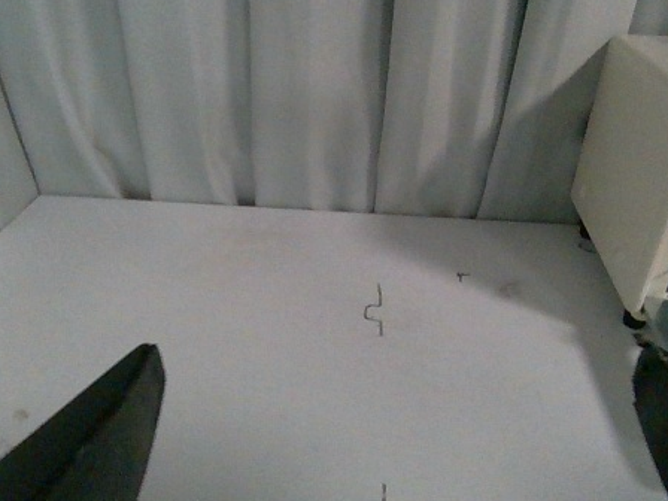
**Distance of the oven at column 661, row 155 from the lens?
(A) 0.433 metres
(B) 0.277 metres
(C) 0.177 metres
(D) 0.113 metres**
(A) 0.433 metres

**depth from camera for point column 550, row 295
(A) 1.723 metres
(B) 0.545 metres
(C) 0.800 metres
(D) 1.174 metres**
(B) 0.545 metres

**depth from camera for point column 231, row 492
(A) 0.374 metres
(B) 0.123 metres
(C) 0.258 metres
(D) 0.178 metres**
(A) 0.374 metres

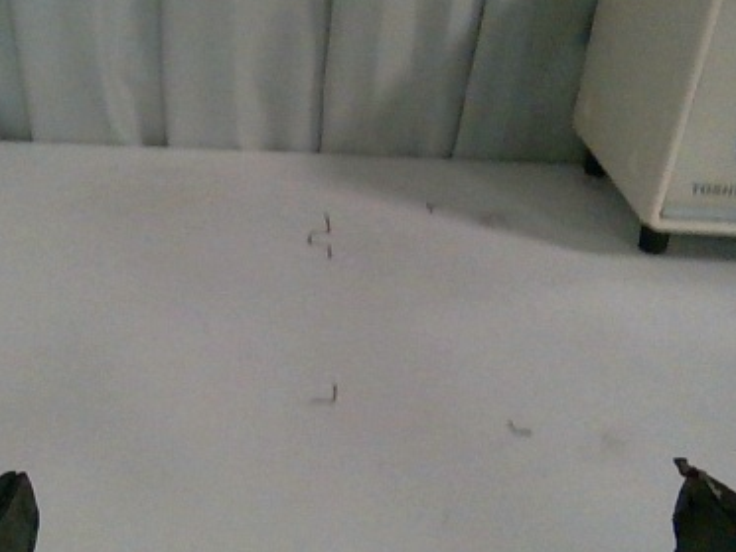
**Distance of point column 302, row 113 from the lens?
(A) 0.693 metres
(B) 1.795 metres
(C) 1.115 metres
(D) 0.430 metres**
(A) 0.693 metres

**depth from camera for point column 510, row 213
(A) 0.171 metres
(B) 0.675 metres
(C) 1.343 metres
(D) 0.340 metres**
(B) 0.675 metres

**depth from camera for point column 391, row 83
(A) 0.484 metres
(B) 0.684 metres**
(B) 0.684 metres

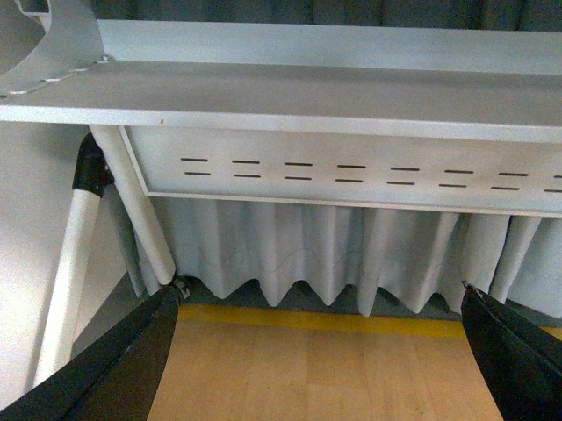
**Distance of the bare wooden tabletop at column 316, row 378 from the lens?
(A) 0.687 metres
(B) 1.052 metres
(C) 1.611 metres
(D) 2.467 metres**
(A) 0.687 metres

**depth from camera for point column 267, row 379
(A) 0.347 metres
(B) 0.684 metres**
(B) 0.684 metres

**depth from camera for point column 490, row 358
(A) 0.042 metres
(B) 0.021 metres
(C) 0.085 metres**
(C) 0.085 metres

